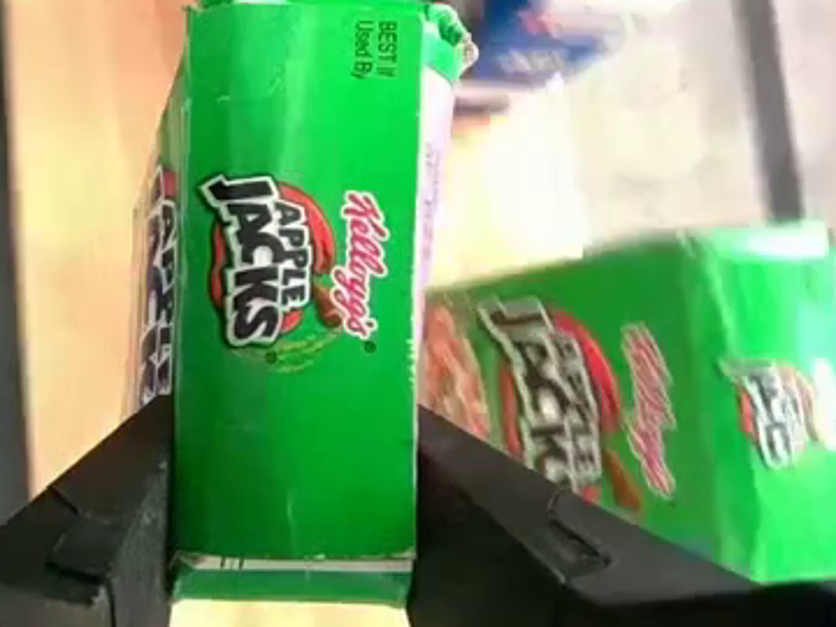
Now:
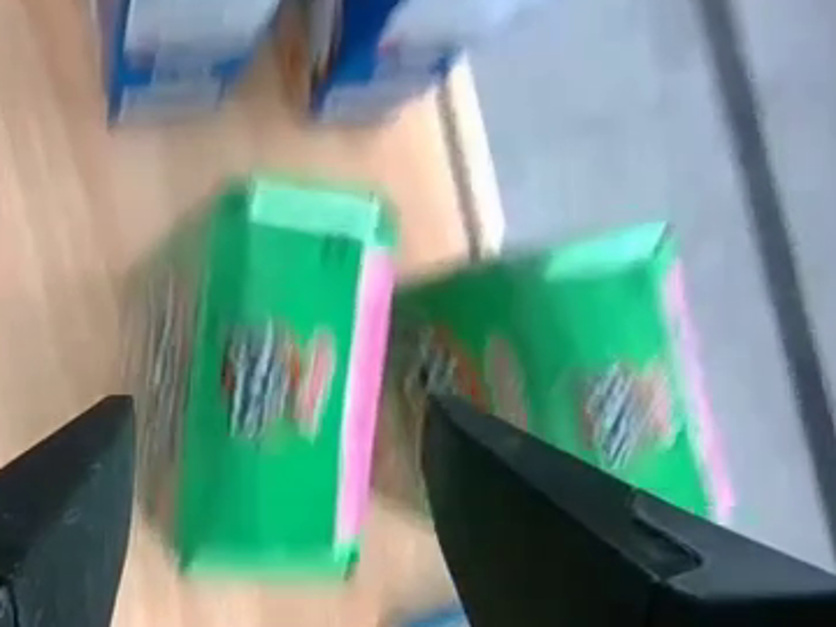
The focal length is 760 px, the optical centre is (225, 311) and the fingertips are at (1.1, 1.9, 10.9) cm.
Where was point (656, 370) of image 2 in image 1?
[823, 371]
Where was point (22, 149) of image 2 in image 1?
[128, 112]
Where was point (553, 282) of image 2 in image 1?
[728, 262]
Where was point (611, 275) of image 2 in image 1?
[784, 266]
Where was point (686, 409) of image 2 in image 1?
out of view
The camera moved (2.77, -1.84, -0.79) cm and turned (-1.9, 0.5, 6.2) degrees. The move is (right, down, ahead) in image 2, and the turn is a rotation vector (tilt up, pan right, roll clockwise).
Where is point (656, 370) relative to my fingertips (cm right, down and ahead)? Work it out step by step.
Same point in image 1: (823, 371)
Lens distortion: small
Corrected for the turn = (823, 371) rotated by (1.9, -0.5, -6.2) degrees = (814, 281)
Parallax in x = 814 − 656 = 158 px
Pixels from centre = 814 − 225 = 589 px
Depth = (focal length × move right − pixels from centre × move ahead) ÷ parallax = (760 × 2.77 − 589 × (-0.79)) ÷ 158 = (2105.2 − (-465.31)) ÷ 158 = 2570.51 ÷ 158 = 16.3 cm
Right of the camera = (x − centre x) × depth ÷ focal length = (656 − 225) × 16.3 ÷ 760 = 9.2 cm
Down from the camera = (y − centre y) × depth ÷ focal length = (370 − 311) × 16.3 ÷ 760 = 1.3 cm
Offset = (right, down, depth) − fingertips = (9.2, 1.3, 16.3) − (1.1, 1.9, 10.9) = (8.1, -0.6, 5.4) cm
Would closing now pinch that exact spot? no
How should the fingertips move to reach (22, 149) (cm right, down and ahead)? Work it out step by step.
Same point in image 1: (128, 112)
Lens distortion: small
Corrected for the turn = (128, 112) rotated by (1.9, -0.5, -6.2) degrees = (98, 97)
Parallax in x = 98 − 22 = 76 px
Pixels from centre = 98 − 225 = -127 px
Depth = (focal length × move right − pixels from centre × move ahead) ÷ parallax = (760 × 2.77 − (-127) × (-0.79)) ÷ 76 = (2105.2 − 100.33) ÷ 76 = 2004.87 ÷ 76 = 26.4 cm
Right of the camera = (x − centre x) × depth ÷ focal length = (22 − 225) × 26.4 ÷ 760 = -7.1 cm
Down from the camera = (y − centre y) × depth ÷ focal length = (149 − 311) × 26.4 ÷ 760 = -5.6 cm
Offset = (right, down, depth) − fingertips = (-7.1, -5.6, 26.4) − (1.1, 1.9, 10.9) = (-8.2, -7.5, 15.5) cm
Would closing now pinch that exact spot? no
